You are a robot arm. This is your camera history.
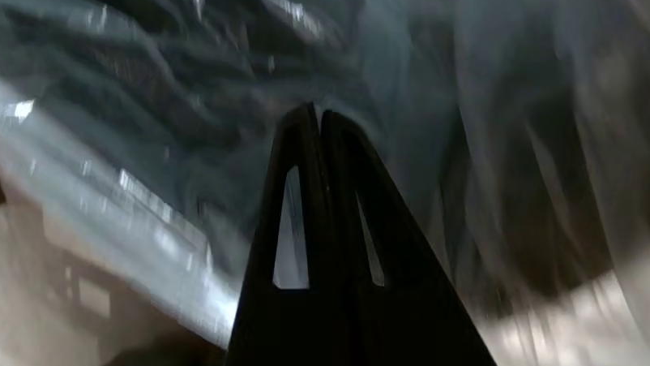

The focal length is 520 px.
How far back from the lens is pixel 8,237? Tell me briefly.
Measured from the camera, pixel 8,237 is 33.0in away.
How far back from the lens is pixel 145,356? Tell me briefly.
The distance from the camera to pixel 145,356 is 29.0in.
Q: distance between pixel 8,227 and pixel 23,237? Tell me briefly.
The straight-line distance between pixel 8,227 and pixel 23,237 is 1.4in.
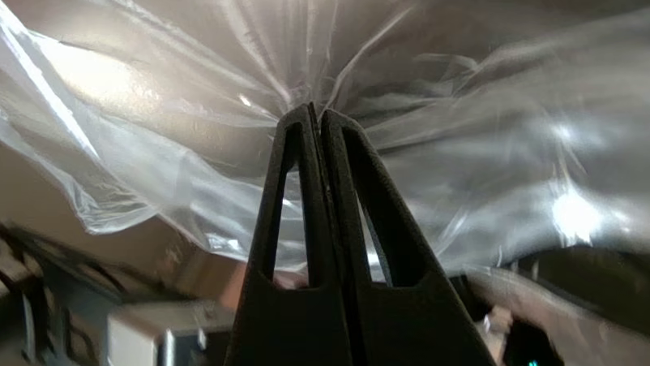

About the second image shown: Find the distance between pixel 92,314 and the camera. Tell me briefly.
Measured from the camera, pixel 92,314 is 18.0in away.
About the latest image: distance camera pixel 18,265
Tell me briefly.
The photo places pixel 18,265 at a depth of 19.4in.
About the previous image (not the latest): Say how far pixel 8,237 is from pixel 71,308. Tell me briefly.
As the crow flies, pixel 8,237 to pixel 71,308 is 6.4in.
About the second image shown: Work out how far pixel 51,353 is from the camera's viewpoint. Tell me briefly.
Pixel 51,353 lies at roughly 19.7in from the camera.
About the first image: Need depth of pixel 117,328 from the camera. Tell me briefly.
The range from the camera to pixel 117,328 is 31.3in.
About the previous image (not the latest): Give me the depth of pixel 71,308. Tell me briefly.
Pixel 71,308 lies at roughly 32.8in from the camera.
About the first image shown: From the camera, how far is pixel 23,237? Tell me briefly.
The range from the camera to pixel 23,237 is 32.2in.
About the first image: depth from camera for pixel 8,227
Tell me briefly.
The range from the camera to pixel 8,227 is 32.4in.
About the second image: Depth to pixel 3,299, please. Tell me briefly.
The distance from the camera to pixel 3,299 is 18.4in.
